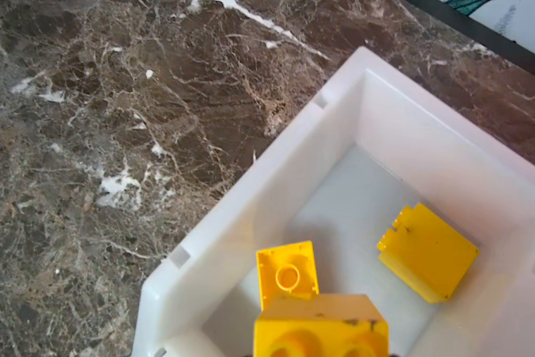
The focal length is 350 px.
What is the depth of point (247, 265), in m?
0.203
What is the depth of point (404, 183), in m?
0.226
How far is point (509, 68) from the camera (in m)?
0.256
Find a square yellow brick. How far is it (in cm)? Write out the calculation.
Pixel: (286, 264)
Endpoints: (258, 280), (315, 269)
Apparent size = sqrt((315 - 258)^2 + (280 - 269)^2) = 58 px
Real size: about 3.1 cm
Depth = focal length * real size / apparent size = 350 * 3.1 / 58 = 18.7 cm
